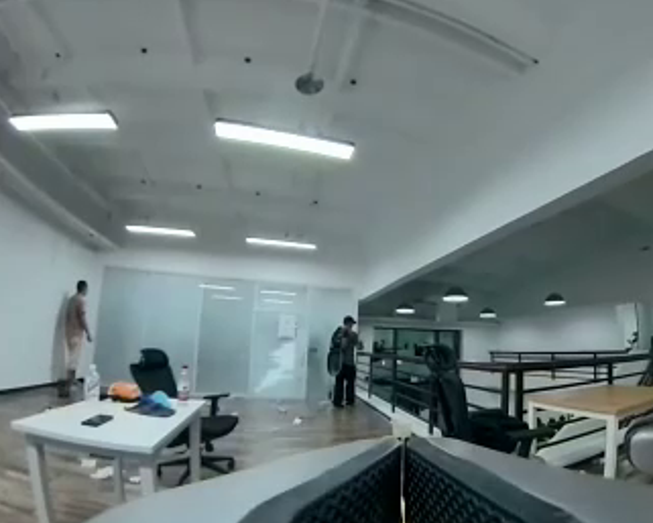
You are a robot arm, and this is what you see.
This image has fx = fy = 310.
Question: Camera-to-surface at (123, 186) range? Report lengths in m.
Answer: about 5.4 m

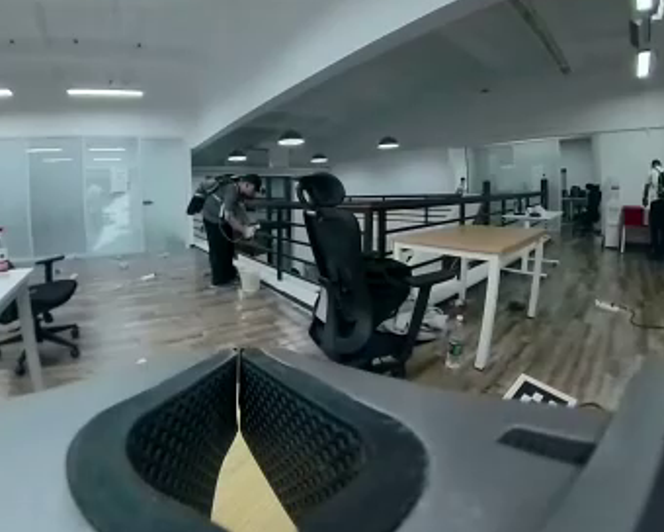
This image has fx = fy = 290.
Question: Camera-to-surface at (100, 75) range? Report lengths in m.
Answer: about 3.4 m

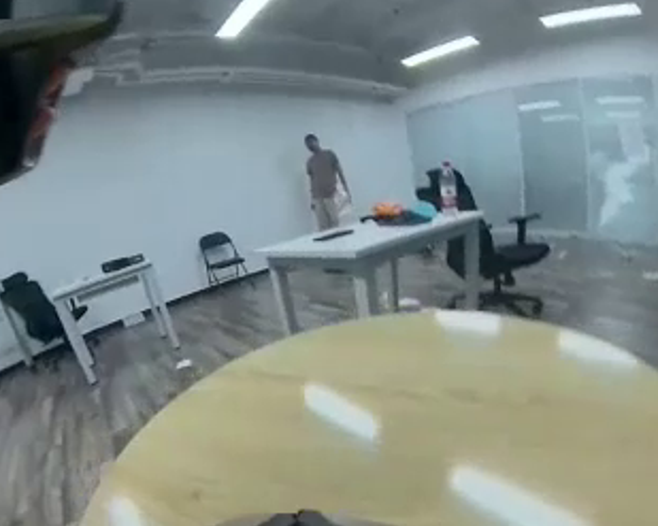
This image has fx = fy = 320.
Question: Camera-to-surface at (130, 333) range? Report lengths in m.
Answer: about 3.1 m

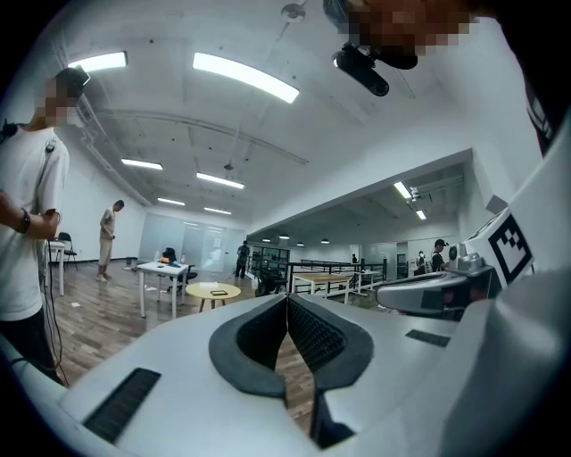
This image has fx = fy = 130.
Question: Camera-to-surface at (188, 288) range? Report lengths in m.
Answer: about 1.2 m

